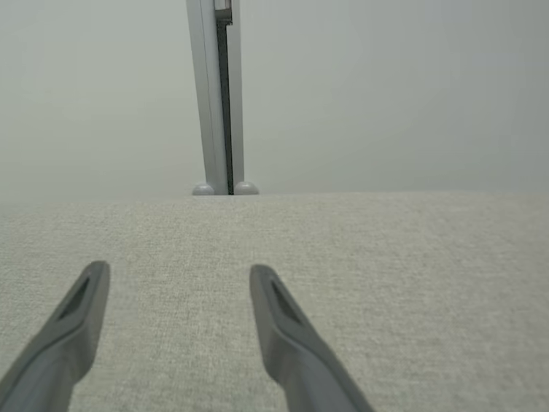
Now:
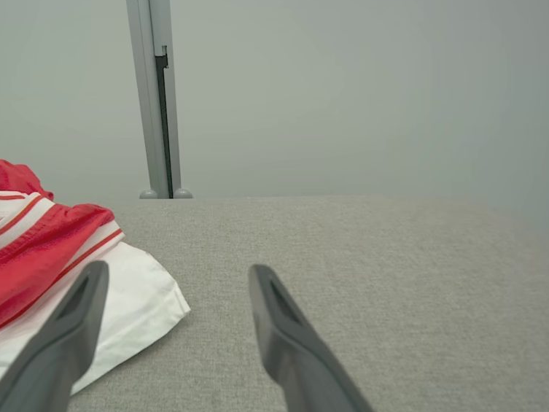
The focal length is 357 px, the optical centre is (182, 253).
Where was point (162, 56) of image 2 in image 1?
[225, 9]
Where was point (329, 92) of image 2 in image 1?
[454, 50]
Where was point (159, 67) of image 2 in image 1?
[220, 25]
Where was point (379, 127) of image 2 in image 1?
[520, 97]
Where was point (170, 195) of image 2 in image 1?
[229, 189]
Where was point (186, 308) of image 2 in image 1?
out of view
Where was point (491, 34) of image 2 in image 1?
out of view
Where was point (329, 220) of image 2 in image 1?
[520, 234]
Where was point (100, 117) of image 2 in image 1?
[147, 96]
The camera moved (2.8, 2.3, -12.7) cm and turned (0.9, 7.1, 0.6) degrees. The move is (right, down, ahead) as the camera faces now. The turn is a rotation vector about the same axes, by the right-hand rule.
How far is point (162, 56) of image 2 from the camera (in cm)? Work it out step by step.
In image 1: (225, 9)
Lens distortion: small
Corrected for the turn = (225, 9) rotated by (-0.9, -7.1, -0.6) degrees = (178, 19)
Parallax in y = 19 - 56 = -37 px
Pixels from centre = 19 - 253 = -234 px
Depth = (focal length * move down - pixels from centre * move ahead) / parallax = (357 * 2.3 - (-234) * (-12.7)) / (-37) = (821.1 - 2971.8) / (-37) = -2150.7 / (-37) = 58.1 cm
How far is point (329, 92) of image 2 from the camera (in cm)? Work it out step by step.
In image 1: (454, 50)
Lens distortion: too large to triangulate
Depth ≈ 58.8 cm
